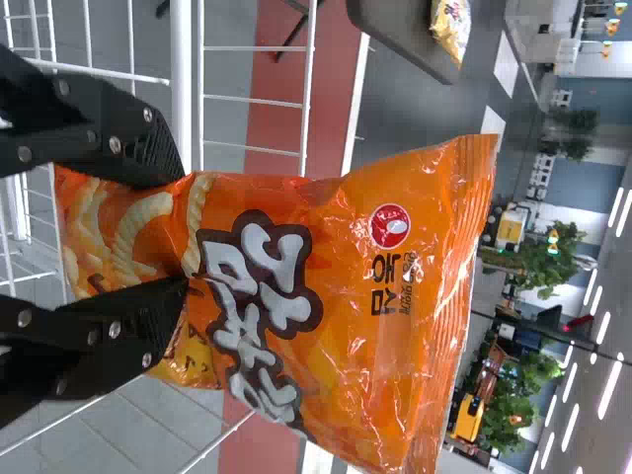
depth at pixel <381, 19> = 0.79 metres
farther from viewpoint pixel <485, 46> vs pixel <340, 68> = pixel <485, 46>
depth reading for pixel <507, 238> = 7.18 metres
